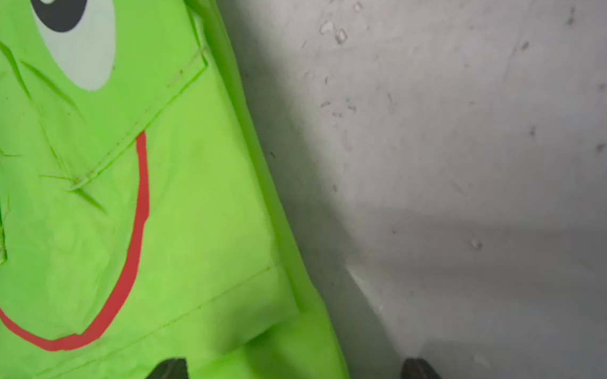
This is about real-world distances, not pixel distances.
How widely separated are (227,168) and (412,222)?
5.3 centimetres

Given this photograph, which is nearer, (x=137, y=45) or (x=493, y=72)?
(x=493, y=72)

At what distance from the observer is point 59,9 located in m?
0.12

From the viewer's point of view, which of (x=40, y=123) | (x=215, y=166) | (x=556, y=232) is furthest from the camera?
(x=40, y=123)

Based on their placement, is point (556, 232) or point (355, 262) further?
point (355, 262)

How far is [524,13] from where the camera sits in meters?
0.08

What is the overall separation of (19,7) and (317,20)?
0.405 feet

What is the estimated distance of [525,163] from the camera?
8.3 cm

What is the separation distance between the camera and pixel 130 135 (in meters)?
0.12

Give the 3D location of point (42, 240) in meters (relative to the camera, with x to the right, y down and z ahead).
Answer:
(-0.114, 0.021, 0.154)

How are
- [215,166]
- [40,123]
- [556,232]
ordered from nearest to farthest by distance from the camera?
[556,232]
[215,166]
[40,123]

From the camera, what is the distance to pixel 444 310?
9.5 centimetres

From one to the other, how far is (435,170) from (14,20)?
170 mm

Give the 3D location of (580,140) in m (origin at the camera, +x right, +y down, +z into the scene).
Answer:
(0.059, -0.010, 0.078)

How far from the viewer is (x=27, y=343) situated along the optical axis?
6.92 inches

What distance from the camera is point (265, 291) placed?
0.10m

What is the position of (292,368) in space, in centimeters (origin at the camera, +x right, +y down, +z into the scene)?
(-0.3, 4.7, 10.3)

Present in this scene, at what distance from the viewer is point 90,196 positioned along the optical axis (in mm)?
135

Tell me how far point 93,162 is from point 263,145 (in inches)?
2.57

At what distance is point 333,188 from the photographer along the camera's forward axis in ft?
0.35

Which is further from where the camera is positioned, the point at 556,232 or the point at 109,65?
the point at 109,65

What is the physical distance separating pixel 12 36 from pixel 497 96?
0.18 m

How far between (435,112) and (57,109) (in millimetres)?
137
